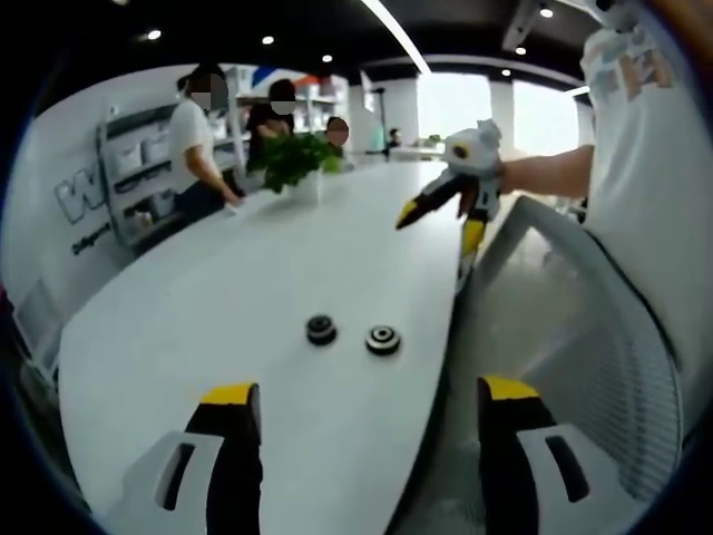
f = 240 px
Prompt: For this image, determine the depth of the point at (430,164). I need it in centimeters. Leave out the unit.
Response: 163.3

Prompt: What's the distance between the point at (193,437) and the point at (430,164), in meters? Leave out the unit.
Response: 1.926

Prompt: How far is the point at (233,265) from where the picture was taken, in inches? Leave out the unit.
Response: 20.5

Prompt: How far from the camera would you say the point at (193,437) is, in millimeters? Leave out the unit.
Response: 176

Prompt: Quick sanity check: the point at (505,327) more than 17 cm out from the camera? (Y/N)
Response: Y

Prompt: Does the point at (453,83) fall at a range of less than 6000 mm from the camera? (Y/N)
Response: Y

